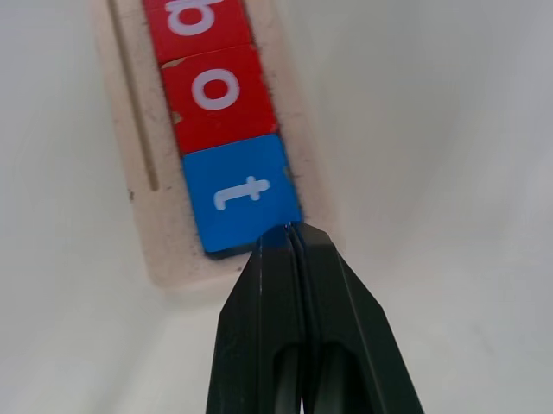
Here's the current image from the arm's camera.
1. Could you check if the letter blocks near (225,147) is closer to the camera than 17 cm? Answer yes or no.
yes
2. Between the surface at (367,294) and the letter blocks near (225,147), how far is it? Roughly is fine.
Just about 6 cm.
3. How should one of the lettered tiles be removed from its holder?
Grip the tile gently by its edges and lift it straight up out of the recess.
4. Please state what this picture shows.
The picture shows a black gripper positioned at the end of a wooden holder containing red and blue tiles marked with white letters.
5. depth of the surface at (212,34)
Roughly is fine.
Depth: 11 cm.
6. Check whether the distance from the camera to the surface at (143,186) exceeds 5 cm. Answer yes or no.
yes
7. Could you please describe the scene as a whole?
A light wooden holder rests on a plain, pale surface and contains a row of coloured tiles, with two red ones followed by a blue one at the end. Each tile bears a white lowercase letter. The dark jaws of a gripper extend from the bottom of the view toward the blue tile.
